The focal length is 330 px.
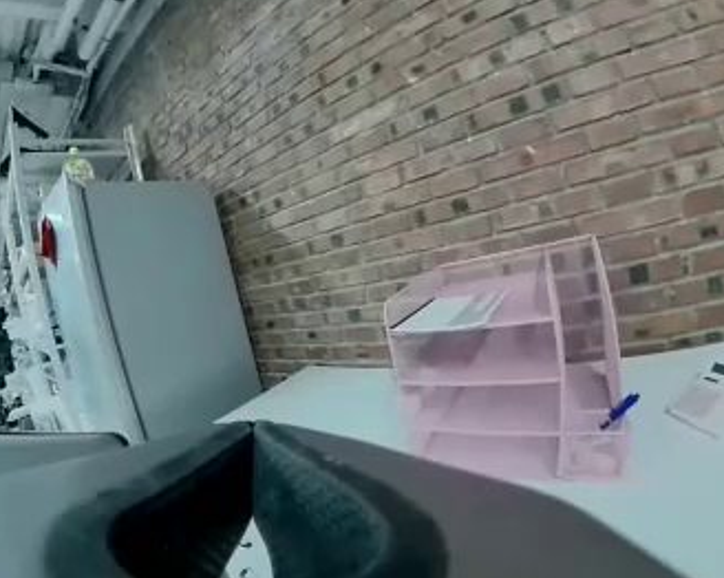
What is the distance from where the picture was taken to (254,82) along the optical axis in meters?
0.954

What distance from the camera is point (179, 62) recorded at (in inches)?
42.72

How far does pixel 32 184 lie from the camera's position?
3.202 ft

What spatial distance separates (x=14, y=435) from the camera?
8.5 cm

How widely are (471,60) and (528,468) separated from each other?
2.618 ft

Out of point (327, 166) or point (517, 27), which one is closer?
point (517, 27)

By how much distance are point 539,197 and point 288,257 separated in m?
0.727

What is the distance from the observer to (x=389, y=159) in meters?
0.841

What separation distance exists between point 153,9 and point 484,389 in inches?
77.43

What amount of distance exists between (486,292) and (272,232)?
0.722 m

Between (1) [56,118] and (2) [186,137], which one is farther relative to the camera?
(1) [56,118]

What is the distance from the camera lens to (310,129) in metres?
0.916

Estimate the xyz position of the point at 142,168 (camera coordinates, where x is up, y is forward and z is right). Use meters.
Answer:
(0.623, 1.374, -1.087)

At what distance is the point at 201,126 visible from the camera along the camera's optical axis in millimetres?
1111

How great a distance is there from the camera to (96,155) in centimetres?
113.8

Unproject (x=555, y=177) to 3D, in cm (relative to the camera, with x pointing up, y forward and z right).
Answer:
(22.6, 68.6, 42.0)

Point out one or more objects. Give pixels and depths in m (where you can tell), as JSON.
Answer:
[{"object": "notebook", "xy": [475, 307]}, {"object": "organizer", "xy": [508, 362], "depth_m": 0.440}]

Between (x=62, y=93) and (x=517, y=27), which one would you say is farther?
(x=62, y=93)
